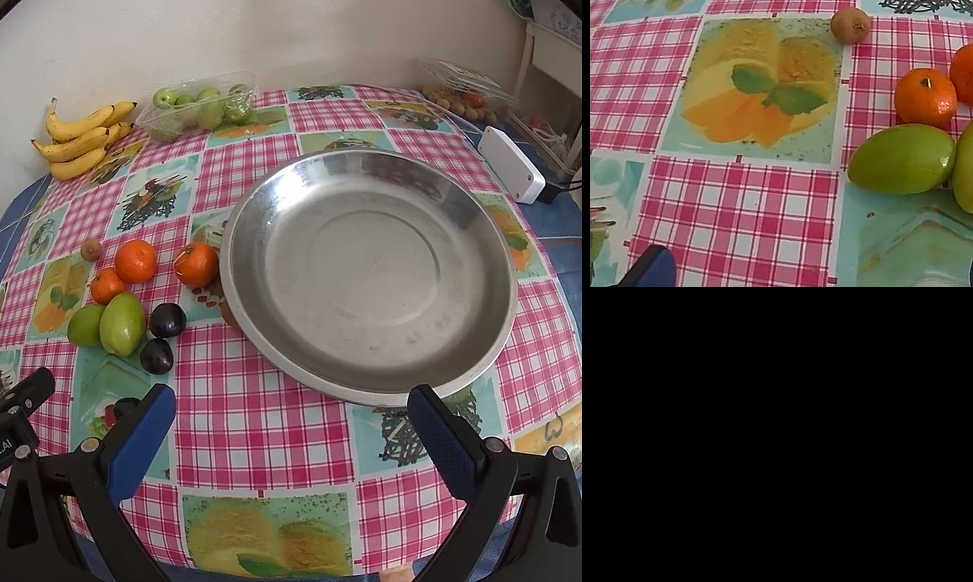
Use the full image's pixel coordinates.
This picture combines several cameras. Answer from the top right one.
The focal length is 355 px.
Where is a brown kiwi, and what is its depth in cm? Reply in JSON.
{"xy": [849, 24], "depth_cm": 22.1}
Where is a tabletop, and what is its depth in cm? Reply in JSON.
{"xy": [728, 211], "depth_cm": 19.6}
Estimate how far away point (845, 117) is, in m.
0.216
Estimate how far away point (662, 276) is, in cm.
9.5
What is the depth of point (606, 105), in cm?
24.1
